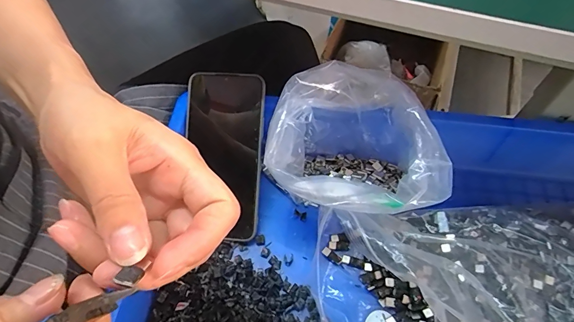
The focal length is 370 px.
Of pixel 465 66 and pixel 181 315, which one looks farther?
pixel 465 66

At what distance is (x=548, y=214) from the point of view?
1.120ft

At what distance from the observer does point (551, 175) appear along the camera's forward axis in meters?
0.38

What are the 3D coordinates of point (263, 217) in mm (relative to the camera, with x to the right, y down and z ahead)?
(-24, 58, 377)

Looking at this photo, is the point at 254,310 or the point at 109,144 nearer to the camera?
the point at 109,144

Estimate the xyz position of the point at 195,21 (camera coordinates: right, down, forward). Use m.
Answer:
(-0.355, -0.541, 1.432)

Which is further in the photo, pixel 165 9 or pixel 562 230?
pixel 165 9

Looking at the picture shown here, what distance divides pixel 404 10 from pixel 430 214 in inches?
7.74

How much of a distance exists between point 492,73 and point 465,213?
3.189 feet

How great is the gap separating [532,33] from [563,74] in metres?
0.14

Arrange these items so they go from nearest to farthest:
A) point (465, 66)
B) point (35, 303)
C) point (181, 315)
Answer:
point (35, 303) < point (181, 315) < point (465, 66)

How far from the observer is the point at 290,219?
1.235 feet

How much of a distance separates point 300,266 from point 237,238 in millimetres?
66

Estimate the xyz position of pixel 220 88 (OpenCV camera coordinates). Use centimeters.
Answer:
(-6.5, -7.2, 36.3)

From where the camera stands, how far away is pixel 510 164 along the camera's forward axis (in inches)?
15.11

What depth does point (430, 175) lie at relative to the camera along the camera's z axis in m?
0.30

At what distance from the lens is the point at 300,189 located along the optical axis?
0.33 m

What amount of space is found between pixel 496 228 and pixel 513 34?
17.6cm

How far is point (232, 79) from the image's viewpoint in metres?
0.36

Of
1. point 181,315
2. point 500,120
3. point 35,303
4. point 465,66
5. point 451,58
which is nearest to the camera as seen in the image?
point 35,303

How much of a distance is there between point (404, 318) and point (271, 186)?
0.582 feet

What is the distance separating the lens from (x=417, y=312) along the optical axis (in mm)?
312

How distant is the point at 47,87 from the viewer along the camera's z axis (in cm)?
19.2
